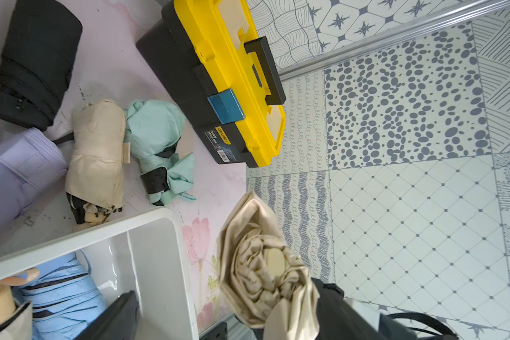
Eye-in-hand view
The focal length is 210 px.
Robot, is the black umbrella at <36, 61> under 600 millimetres from your finger tips? -> yes
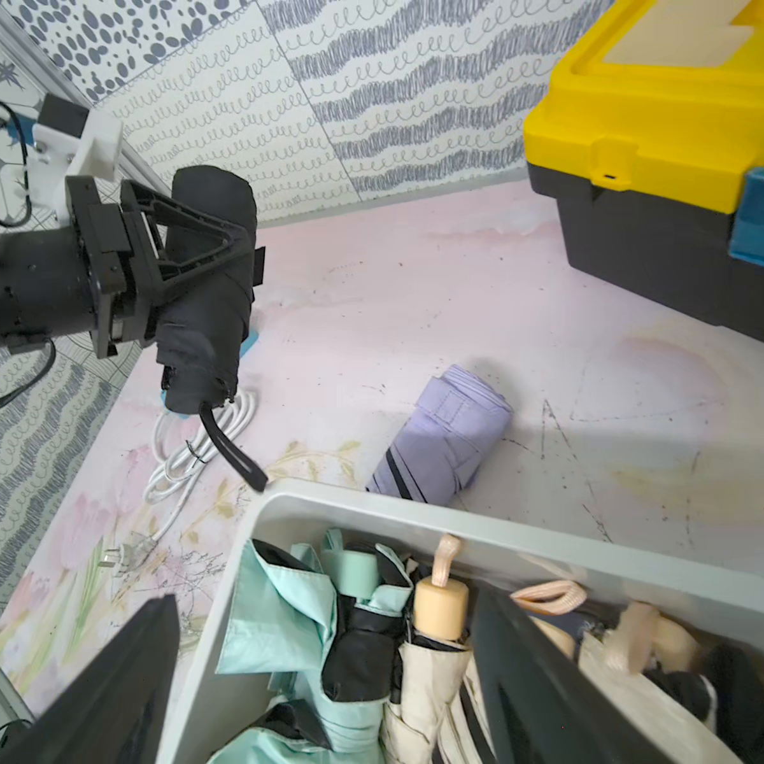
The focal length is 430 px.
Robot, is the storage box at <377, 505> under 250 millimetres from your finger tips? -> yes
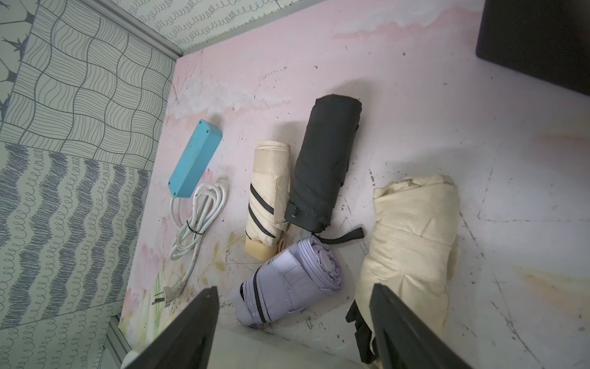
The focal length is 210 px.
Robot, is the cream umbrella at <415, 230> under 70 millimetres from your finger tips? -> no
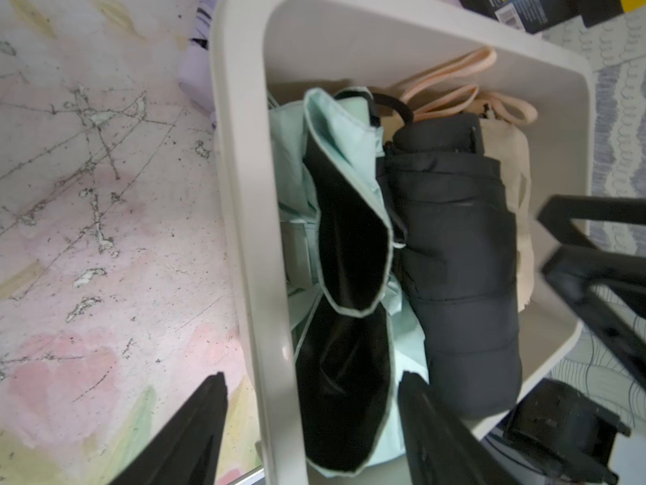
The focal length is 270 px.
Robot, is the mint umbrella at <354, 138> under 200 millimetres from your finger tips? -> yes
